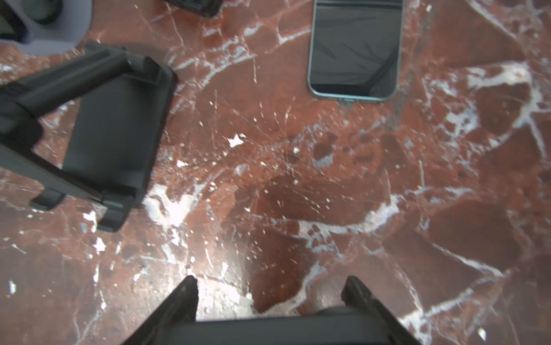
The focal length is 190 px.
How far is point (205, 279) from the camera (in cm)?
16.1
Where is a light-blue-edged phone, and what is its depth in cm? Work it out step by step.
Pixel: (356, 28)
Edges: (310, 45), (400, 52)
Size in pixels = √((400 - 310)² + (52 - 45)²) = 90 px
Real size ≈ 7.2 cm
Distance = focal length · real size / size in pixels = 190 · 7.2 / 90 = 15.2 cm
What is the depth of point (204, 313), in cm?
16.0
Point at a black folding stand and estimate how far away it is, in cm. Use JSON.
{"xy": [127, 86], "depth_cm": 16.5}
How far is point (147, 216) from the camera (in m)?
0.165
